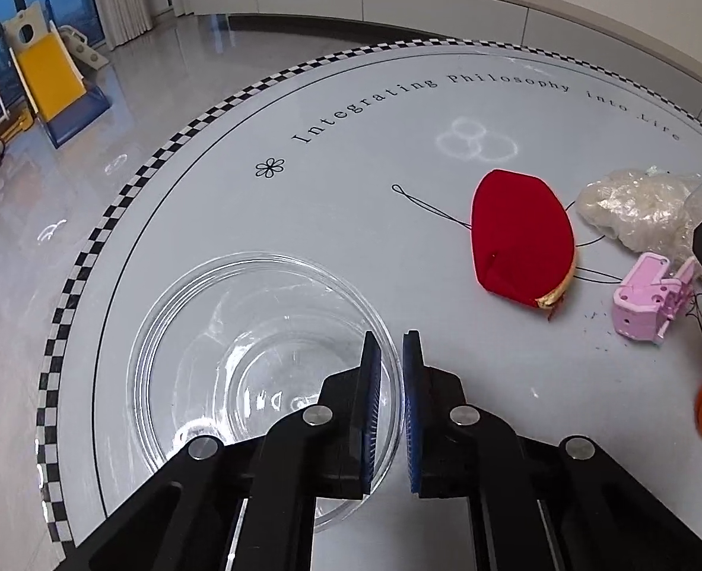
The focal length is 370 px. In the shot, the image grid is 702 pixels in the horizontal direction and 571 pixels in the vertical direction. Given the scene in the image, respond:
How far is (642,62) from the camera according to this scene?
0.637 m

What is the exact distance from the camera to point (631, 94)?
1.028 ft

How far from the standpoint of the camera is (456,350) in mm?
165

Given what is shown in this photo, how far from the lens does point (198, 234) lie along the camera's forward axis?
0.719 feet

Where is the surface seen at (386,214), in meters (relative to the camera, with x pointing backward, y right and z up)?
(-0.216, 0.021, 0.042)

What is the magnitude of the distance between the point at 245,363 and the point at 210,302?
0.042 m

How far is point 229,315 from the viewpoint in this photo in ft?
0.587

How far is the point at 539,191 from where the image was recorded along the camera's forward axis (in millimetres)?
179

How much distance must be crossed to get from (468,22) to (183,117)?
1.031 meters

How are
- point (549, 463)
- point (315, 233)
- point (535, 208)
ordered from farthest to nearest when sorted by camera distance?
1. point (315, 233)
2. point (535, 208)
3. point (549, 463)

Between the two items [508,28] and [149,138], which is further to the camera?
[149,138]

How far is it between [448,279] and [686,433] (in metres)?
0.163

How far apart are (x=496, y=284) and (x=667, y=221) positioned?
11.5 cm

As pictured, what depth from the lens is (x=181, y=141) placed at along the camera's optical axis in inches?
11.21

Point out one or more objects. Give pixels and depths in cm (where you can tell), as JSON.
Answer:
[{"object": "round pale table", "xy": [451, 134], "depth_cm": 26.1}, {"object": "clear glass bowl", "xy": [202, 336]}, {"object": "red pouch", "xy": [520, 241], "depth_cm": 16.4}]

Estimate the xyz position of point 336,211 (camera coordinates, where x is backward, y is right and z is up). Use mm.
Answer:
(-220, -9, 45)

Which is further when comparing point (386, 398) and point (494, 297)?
point (494, 297)

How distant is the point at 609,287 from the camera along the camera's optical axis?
0.571 ft
